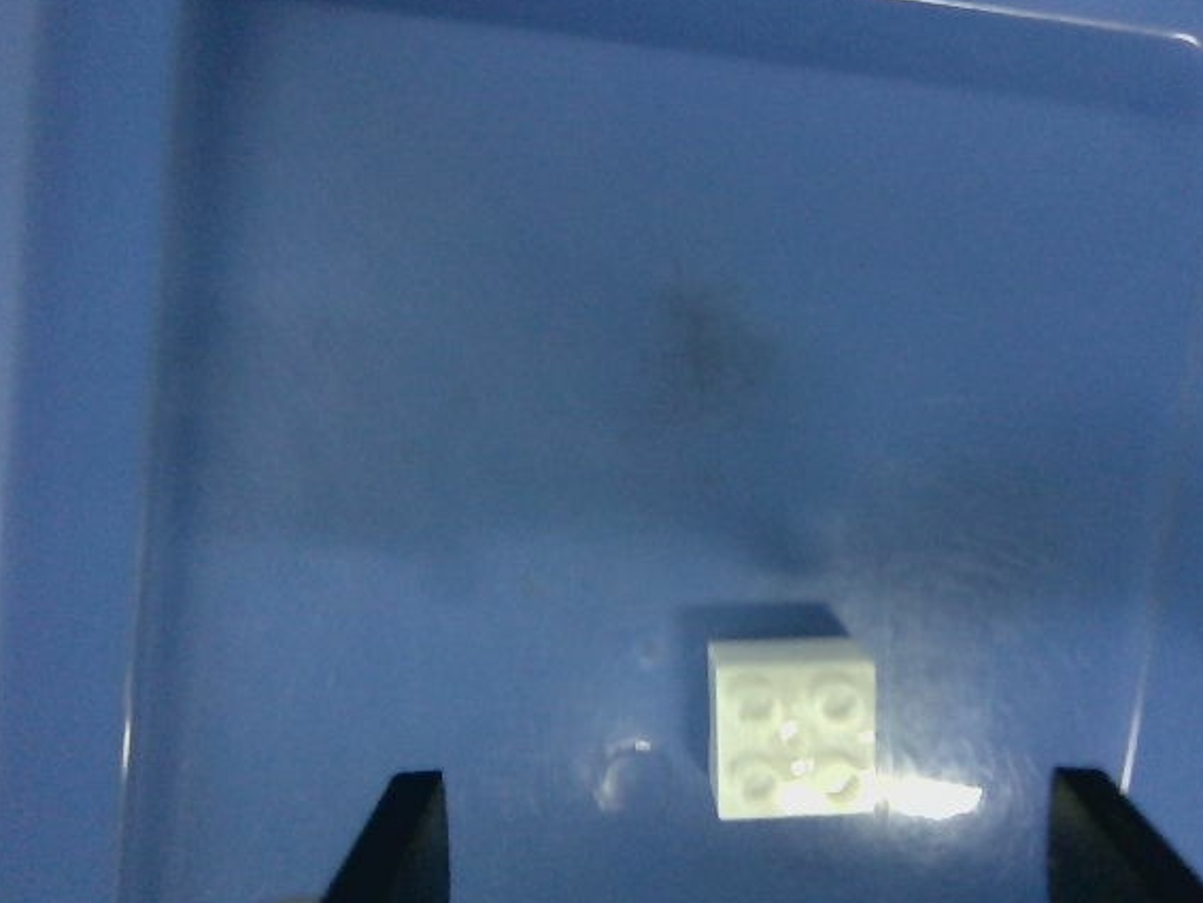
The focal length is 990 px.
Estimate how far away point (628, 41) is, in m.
0.22
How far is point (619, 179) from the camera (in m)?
0.22
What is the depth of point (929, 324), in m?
0.22
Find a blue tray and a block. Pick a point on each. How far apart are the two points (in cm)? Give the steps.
Blue tray: at (515, 309), depth ~ 21.9 cm
Block: at (793, 702), depth ~ 20.8 cm
Gap in the image plane ~ 10.4 cm
Depth gap = 21.9 - 20.8 = 1.1 cm
Distance = sqrt(gap in the image plane**2 + depth gap**2) = sqrt(10.4**2 + 1.1**2) = 10.5 cm
